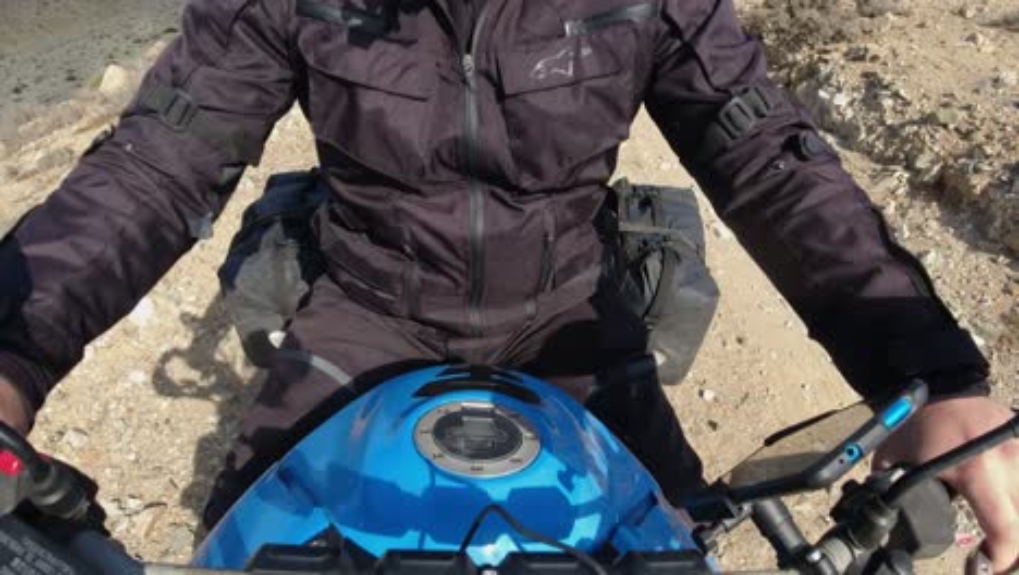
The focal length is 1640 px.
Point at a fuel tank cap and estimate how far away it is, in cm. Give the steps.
Pixel: (477, 438)
Opposite edges: (414, 432), (538, 445)
Span in the image = √((538 - 414)² + (445 - 432)²) = 125 px
Real span ≈ 11.4 cm
Distance from the camera = focal length × real span / span in the image = 1640 × 11.4 / 125 = 149.6 cm
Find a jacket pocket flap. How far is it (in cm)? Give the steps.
Pixel: (556, 64)
Opposite edges: (499, 72), (617, 57)
Span in the image = √((617 - 499)² + (72 - 57)²) = 119 px
Real span ≈ 14.0 cm
Distance from the camera = focal length × real span / span in the image = 1640 × 14.0 / 119 = 192.9 cm
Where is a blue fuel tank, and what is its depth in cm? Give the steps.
Pixel: (456, 475)
Opposite edges: (234, 506), (643, 471)
Span in the image = √((643 - 234)² + (506 - 471)²) = 410 px
Real span ≈ 37.7 cm
Distance from the camera = focal length × real span / span in the image = 1640 × 37.7 / 410 = 150.8 cm
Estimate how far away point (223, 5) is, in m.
1.939
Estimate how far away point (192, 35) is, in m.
1.955
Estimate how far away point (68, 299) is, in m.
1.713
